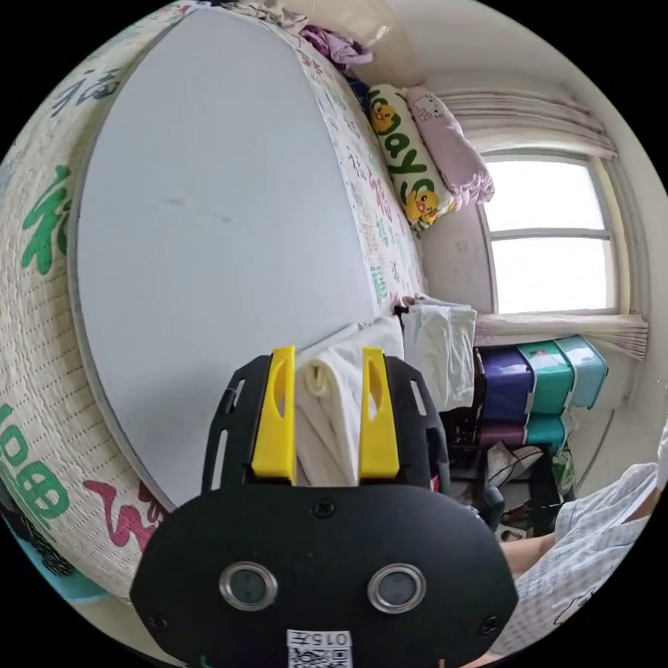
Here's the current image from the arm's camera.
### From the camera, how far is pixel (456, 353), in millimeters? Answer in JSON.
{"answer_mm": 697}

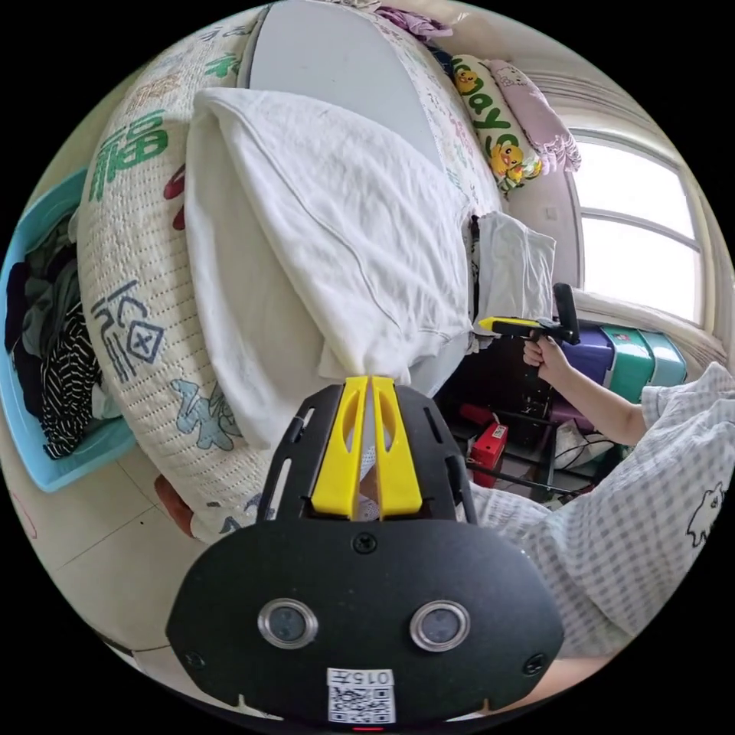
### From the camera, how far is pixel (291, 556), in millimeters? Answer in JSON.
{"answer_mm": 42}

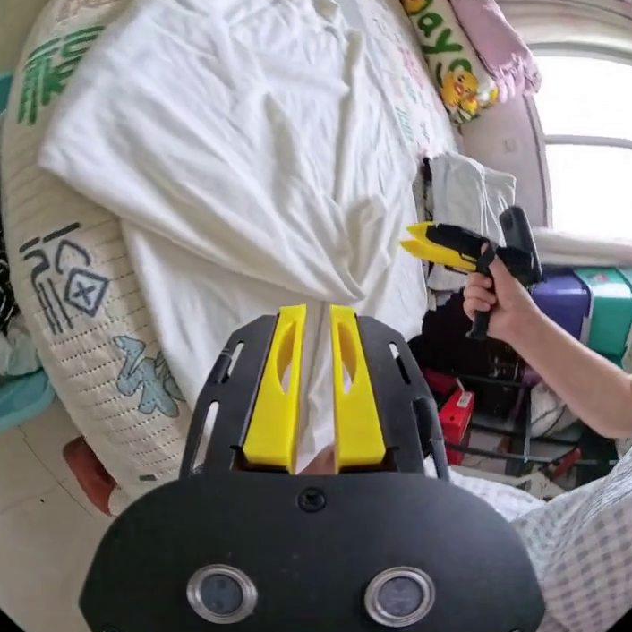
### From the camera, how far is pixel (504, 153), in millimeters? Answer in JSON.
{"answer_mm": 1338}

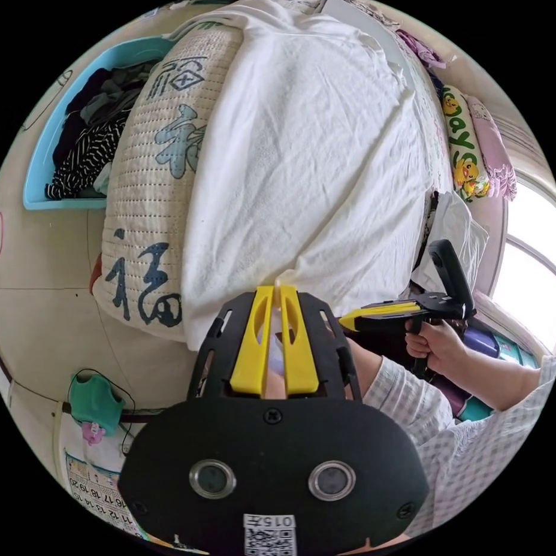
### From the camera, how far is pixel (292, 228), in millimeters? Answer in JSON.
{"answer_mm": 206}

